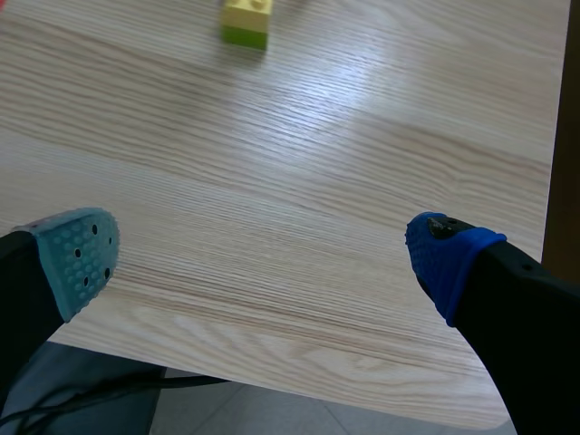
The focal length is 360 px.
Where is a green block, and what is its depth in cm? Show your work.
Pixel: (240, 36)
Endpoints: (222, 33), (266, 41)
Size in the image = √((266 - 222)² + (41 - 33)²) = 45 px
Actual size ≈ 3.3 cm
Distance = focal length × actual size / size in the image = 360 × 3.3 / 45 = 26.4 cm
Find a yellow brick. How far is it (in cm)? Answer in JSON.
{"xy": [242, 14], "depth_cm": 23.4}
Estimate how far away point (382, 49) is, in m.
0.280
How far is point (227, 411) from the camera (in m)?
0.667
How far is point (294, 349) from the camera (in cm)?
24.2
